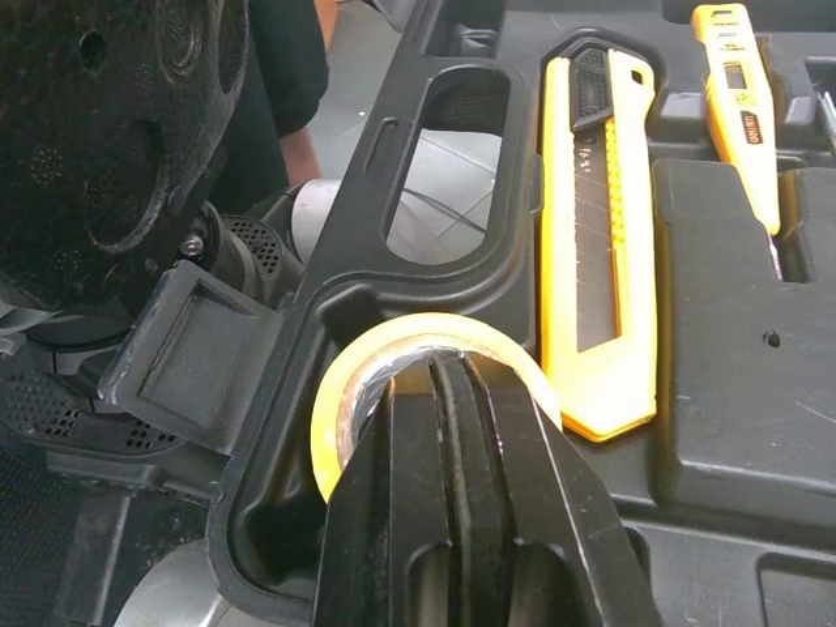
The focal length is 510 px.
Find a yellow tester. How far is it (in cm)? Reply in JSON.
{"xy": [598, 90], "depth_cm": 16.0}
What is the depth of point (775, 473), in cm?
9.2
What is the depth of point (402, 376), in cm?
8.7
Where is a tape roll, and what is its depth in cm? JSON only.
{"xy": [401, 340], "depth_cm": 10.0}
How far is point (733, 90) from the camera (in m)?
0.16
